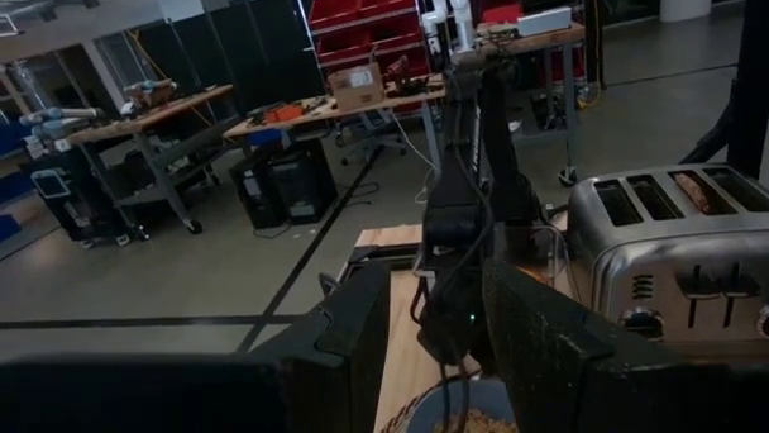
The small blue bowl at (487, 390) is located 45 cm from the end effector's fingertips.
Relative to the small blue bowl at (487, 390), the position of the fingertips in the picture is higher.
